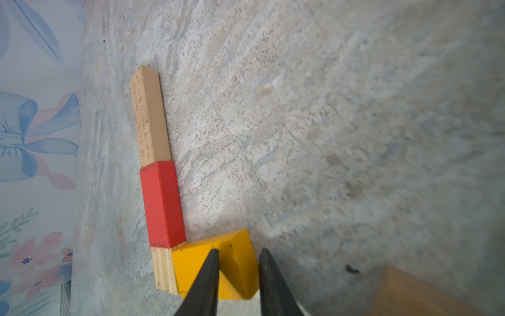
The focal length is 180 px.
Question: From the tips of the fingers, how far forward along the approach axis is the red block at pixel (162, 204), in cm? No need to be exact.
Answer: roughly 4 cm

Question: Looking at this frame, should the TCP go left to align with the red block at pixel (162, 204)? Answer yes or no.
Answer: yes

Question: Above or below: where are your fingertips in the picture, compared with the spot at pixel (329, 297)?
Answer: above

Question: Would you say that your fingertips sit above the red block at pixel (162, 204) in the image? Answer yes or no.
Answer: no

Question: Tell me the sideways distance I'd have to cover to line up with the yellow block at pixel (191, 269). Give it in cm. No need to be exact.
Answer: left: 3 cm

